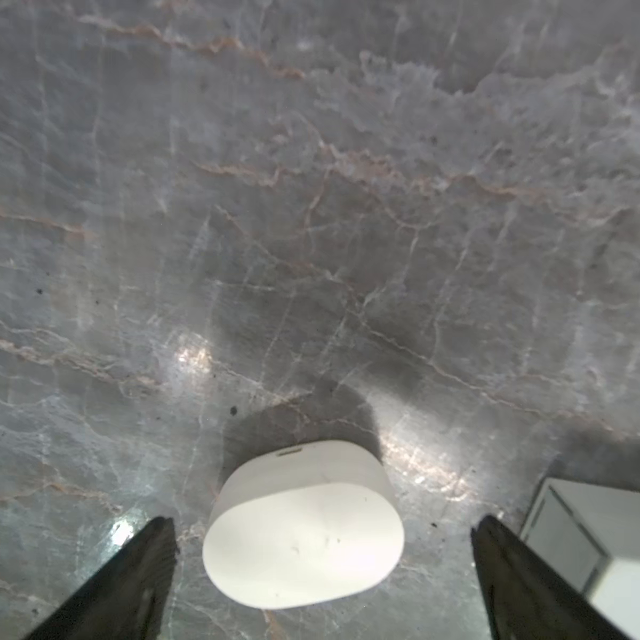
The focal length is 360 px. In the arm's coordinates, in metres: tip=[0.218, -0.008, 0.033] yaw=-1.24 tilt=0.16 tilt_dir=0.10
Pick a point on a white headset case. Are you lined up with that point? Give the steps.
White headset case: pixel (302, 546)
Going straight down, the gripper lands at: (320, 510)
Gap right in the image ≈ -0.005 m
Gap up in the image ≈ -0.011 m
Image right, in the arm's axes = (cos(yaw), sin(yaw)) = (cos(-1.24), sin(-1.24)) = (0.325, -0.946)
Image up, in the arm's axes = (-sin(yaw), cos(yaw)) = (0.946, 0.325)
Move = gap right × image right + gap up × image up = -0.005 × (0.325, -0.946) + (-0.011) × (0.946, 0.325) = (-0.012, 0.001) m
Target = tip + move = (0.218, -0.008) + (-0.012, 0.001) = (0.206, -0.007) m
Length of the move = √((-0.012)² + 0.001²) = 0.012 m
Lined up (within 0.02 m)? 0.012 < 0.02, so yes
